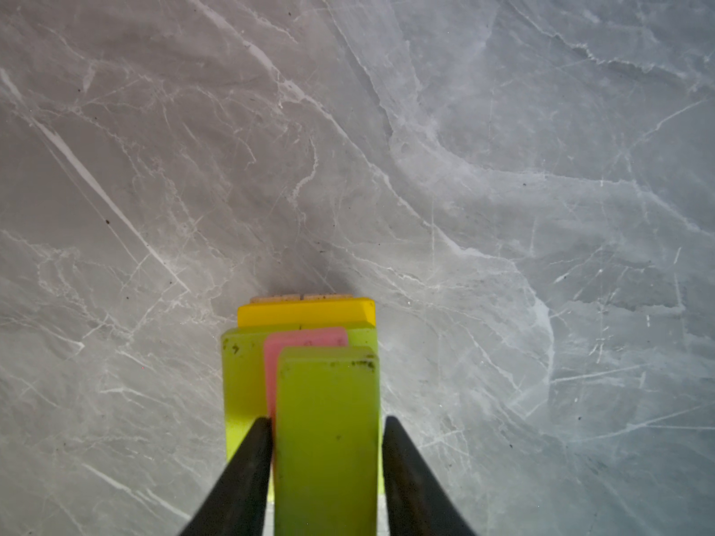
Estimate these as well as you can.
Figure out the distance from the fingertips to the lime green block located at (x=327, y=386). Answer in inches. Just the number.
0.8
